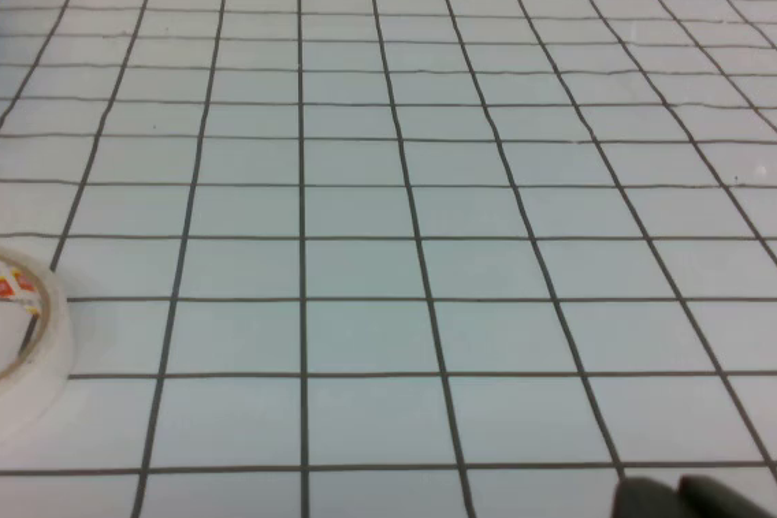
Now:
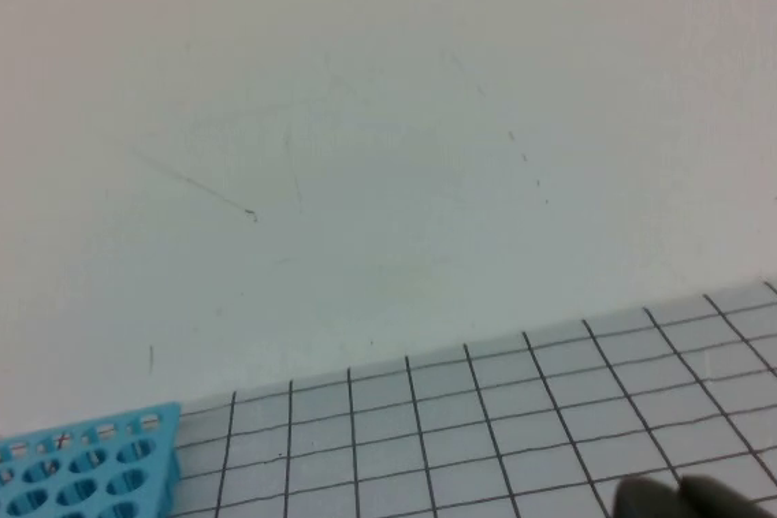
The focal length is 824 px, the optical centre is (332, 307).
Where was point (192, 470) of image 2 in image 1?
[9, 30]
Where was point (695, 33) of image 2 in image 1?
out of view
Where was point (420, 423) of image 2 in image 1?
[301, 31]
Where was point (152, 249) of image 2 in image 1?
out of view
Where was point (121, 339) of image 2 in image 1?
out of view
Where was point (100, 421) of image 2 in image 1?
out of view
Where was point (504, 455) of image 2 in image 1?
[392, 71]
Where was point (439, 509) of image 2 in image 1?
[306, 104]
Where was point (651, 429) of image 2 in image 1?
[561, 73]
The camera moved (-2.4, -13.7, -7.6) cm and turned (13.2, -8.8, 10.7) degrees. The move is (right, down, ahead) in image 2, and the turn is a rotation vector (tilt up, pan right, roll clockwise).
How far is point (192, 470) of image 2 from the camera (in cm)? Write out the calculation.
In image 1: (9, 30)
Lens distortion: small
Without the rotation = (9, 30) rotated by (-13.2, 8.8, -10.7) degrees = (133, 284)
Disparity in y = 284 - 470 = -186 px
Pixels from centre = 284 - 307 = -23 px
Depth = (focal length · move down - pixels from centre · move ahead) / disparity = (824 · (-13.7) - (-23) · (-7.6)) / (-186) = (-11288.8 - 174.8) / (-186) = -11463.6 / (-186) = 61.6 cm
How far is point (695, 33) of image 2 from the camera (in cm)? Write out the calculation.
In image 1: out of view, so can't triangulate
Depth ≈ 59.3 cm
